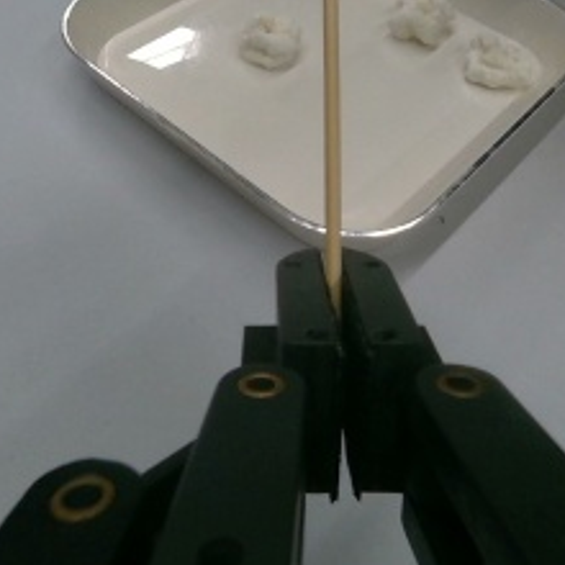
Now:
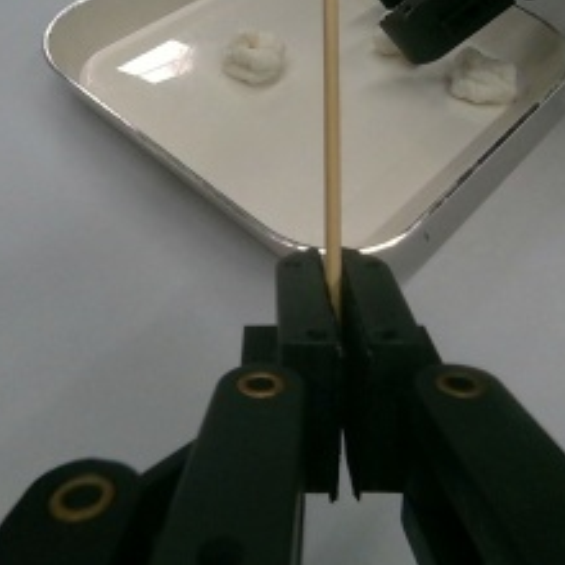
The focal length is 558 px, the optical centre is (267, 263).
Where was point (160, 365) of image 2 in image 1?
[183, 344]
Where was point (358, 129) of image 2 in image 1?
[374, 113]
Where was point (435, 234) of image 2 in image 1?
[451, 218]
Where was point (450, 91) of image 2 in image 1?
[465, 75]
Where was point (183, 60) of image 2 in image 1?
[200, 44]
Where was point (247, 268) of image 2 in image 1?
[266, 250]
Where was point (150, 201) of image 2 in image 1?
[169, 184]
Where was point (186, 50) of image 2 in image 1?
[202, 34]
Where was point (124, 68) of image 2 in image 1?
[141, 52]
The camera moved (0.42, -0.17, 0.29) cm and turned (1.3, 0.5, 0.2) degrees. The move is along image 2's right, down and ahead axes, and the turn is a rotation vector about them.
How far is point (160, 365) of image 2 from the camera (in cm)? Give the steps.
Match in image 1: (183, 344)
Lens distortion: small
With the camera's turn undone = (183, 344) rotated by (-1.3, -0.5, -0.2) degrees = (178, 357)
Shift in x = 178 - 160 = 18 px
Pixels from centre = 178 - 267 = -89 px
Depth = (focal length · move right - pixels from centre · move ahead) / shift = (558 · 0.42 - (-89) · 0.29) / 18 = (234.36 - (-25.81)) / 18 = 260.17 / 18 = 14.5 cm
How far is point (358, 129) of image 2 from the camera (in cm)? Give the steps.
Match in image 1: (374, 113)
Lens distortion: small
With the camera's turn undone = (374, 113) rotated by (-1.3, -0.5, -0.2) degrees = (368, 126)
Shift in x = 368 - 358 = 10 px
Pixels from centre = 368 - 267 = 101 px
Depth = (focal length · move right - pixels from centre · move ahead) / shift = (558 · 0.42 - 101 · 0.29) / 10 = (234.36 - 29.29) / 10 = 205.07 / 10 = 20.5 cm
